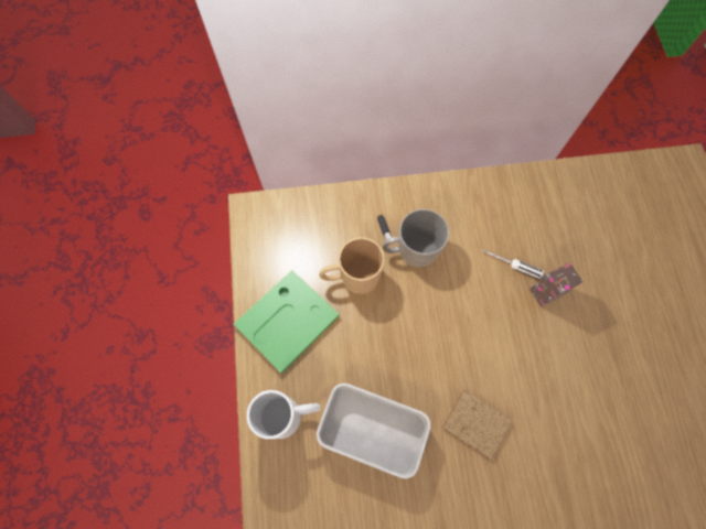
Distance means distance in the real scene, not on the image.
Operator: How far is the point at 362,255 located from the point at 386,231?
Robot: approximately 7 cm
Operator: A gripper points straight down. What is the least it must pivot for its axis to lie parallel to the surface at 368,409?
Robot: approximately 90 deg
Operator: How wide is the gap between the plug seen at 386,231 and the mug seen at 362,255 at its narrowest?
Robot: approximately 5 cm
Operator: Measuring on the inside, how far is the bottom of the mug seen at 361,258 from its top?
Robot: approximately 9 cm
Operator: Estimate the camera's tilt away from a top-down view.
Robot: approximately 19 deg
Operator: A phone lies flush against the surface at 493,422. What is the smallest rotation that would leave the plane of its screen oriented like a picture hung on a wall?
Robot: approximately 90 deg
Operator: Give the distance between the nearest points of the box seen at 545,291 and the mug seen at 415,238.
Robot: approximately 17 cm
